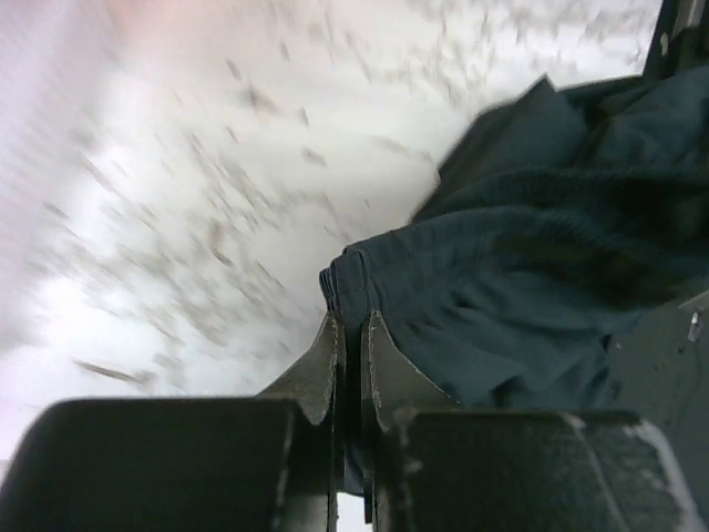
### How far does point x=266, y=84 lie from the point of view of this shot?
36.3 cm

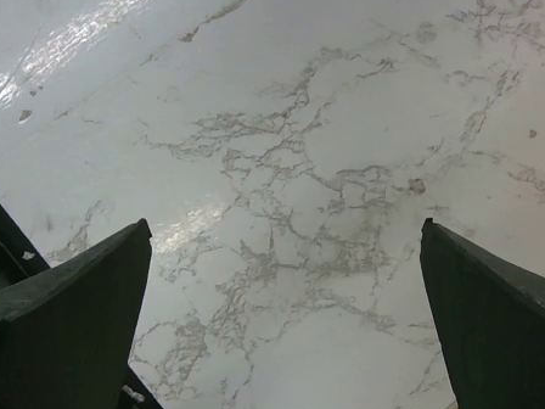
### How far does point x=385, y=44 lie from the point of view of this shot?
28.3 cm

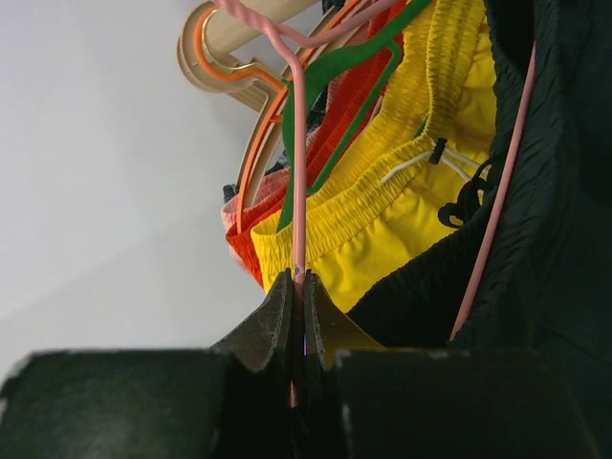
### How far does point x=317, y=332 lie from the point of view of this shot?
8.8 cm

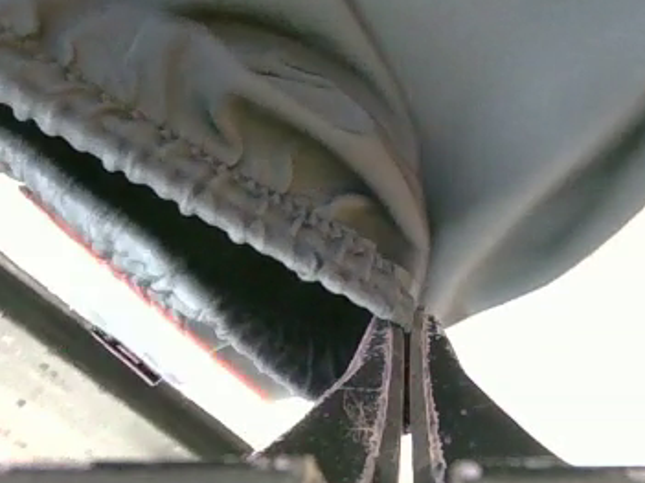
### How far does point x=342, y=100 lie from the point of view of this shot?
18.7 cm

